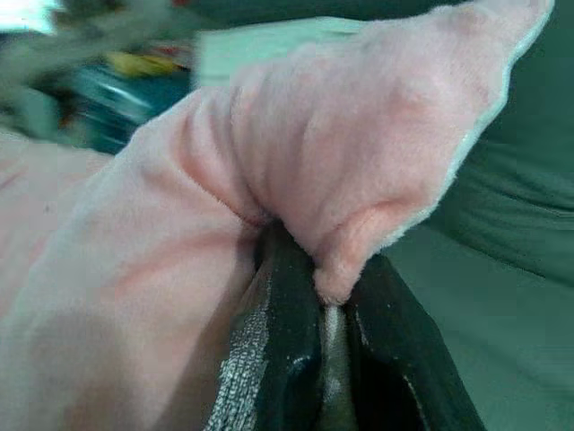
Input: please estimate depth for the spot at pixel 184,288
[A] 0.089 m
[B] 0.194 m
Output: [A]
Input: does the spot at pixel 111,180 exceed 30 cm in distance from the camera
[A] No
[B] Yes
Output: [A]
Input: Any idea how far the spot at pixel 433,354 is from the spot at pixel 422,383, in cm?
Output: 0.6 cm
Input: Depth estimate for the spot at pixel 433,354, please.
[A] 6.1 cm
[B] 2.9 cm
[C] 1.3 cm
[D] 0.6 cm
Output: [A]
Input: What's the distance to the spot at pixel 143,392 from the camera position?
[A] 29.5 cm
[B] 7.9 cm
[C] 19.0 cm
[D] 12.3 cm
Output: [B]
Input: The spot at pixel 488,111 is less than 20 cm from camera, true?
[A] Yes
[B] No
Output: [A]
